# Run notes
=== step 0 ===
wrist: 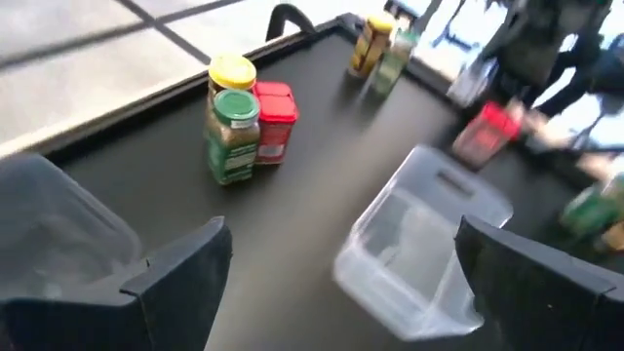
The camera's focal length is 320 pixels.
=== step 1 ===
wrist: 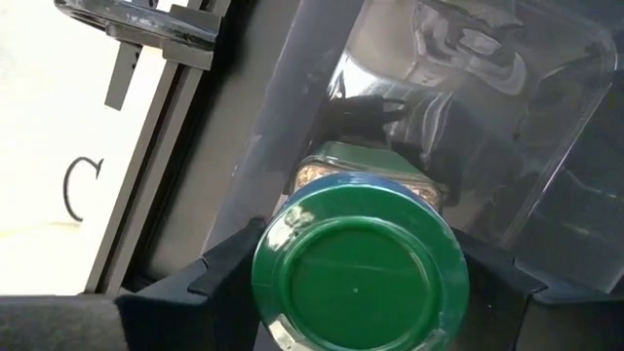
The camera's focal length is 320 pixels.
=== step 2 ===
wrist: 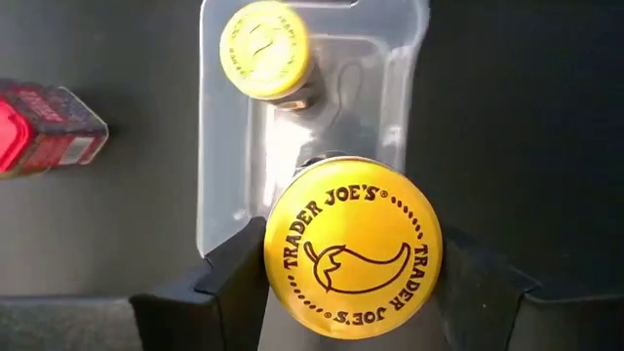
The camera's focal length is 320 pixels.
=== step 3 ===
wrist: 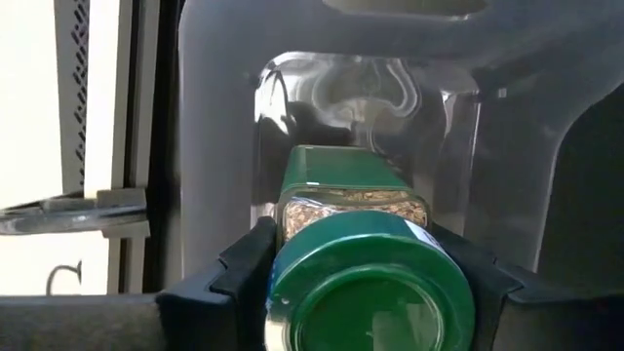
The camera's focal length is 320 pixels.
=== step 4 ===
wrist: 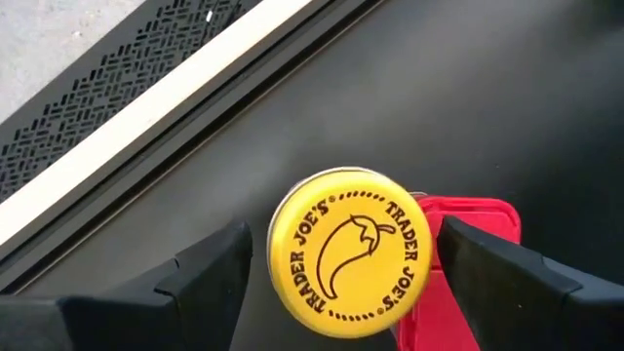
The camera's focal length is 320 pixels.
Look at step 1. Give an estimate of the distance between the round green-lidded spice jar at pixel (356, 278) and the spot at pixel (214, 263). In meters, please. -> 0.031 m
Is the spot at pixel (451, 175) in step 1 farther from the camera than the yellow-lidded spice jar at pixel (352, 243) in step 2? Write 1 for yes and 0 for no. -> 1
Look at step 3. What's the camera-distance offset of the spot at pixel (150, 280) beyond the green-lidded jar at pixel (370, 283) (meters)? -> 0.117 m
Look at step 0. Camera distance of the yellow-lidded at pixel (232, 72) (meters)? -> 0.340 m
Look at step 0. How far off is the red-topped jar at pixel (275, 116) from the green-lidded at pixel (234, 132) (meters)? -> 0.060 m
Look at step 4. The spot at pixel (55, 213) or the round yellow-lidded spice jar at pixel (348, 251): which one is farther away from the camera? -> the spot at pixel (55, 213)
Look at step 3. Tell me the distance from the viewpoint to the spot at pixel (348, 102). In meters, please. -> 0.174 m
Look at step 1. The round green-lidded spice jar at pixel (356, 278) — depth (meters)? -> 0.068 m
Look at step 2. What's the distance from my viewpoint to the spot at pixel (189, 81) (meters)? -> 0.286 m
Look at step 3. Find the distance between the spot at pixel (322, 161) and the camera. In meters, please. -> 0.117 m
